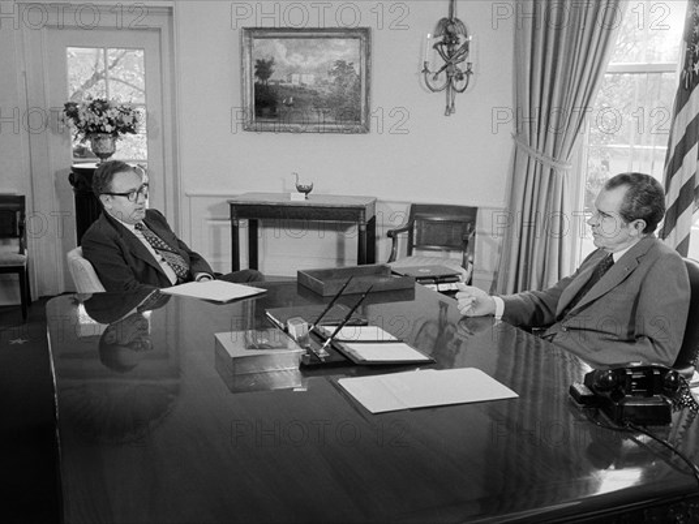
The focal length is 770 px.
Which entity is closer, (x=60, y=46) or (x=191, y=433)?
(x=191, y=433)

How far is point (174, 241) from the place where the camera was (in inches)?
154

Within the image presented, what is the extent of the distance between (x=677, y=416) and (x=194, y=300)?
5.84 ft

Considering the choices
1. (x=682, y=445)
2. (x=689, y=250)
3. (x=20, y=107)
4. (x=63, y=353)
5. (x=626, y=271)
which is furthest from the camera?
(x=20, y=107)

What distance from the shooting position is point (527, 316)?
2.94 meters

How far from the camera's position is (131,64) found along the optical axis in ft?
21.0

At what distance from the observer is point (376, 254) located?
650 centimetres

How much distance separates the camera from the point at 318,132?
21.1ft

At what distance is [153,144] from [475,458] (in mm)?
5603

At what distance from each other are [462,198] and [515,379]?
4449 millimetres

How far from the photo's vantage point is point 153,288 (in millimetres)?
3164

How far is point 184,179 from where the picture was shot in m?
6.58

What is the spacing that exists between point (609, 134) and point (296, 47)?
2.58 meters

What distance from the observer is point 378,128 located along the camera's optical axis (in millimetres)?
6353

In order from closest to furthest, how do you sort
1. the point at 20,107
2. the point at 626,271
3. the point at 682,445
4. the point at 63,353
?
the point at 682,445, the point at 63,353, the point at 626,271, the point at 20,107

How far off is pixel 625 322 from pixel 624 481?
4.21ft

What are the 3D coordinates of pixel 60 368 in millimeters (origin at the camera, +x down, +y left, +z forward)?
(285, 775, 2068)

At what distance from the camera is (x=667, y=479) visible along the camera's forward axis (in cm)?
142

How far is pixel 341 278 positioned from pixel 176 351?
1047 millimetres

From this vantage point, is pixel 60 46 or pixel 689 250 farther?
pixel 60 46

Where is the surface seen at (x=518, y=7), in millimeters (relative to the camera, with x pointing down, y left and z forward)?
(-1949, -1291, 5852)

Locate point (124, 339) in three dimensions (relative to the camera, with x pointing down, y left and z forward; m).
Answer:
(0.24, 0.69, 2.35)

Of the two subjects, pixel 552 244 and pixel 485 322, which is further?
pixel 552 244
